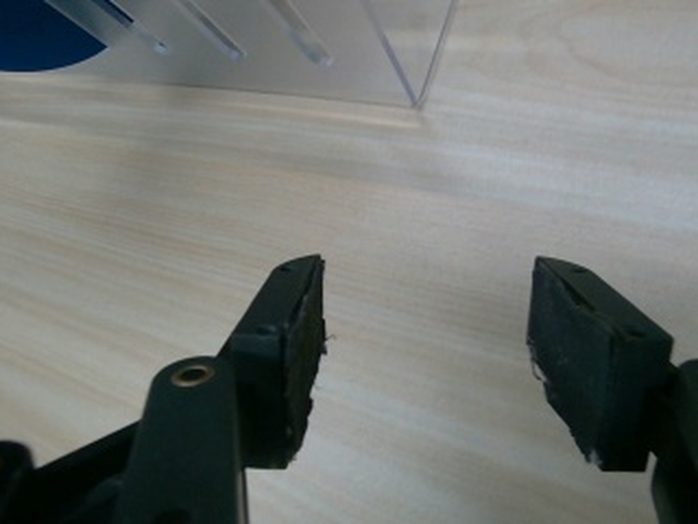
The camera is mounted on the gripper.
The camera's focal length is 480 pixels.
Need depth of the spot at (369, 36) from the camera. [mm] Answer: Approx. 195 millimeters.
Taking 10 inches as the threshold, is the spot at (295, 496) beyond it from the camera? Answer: No.
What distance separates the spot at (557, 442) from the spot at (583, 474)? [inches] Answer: Approx. 0.4 inches.
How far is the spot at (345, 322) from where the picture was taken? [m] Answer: Approx. 0.170 meters.
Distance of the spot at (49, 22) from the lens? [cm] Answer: Approx. 19.2 centimeters.
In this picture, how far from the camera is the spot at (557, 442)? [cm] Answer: Approx. 13.3 centimeters.
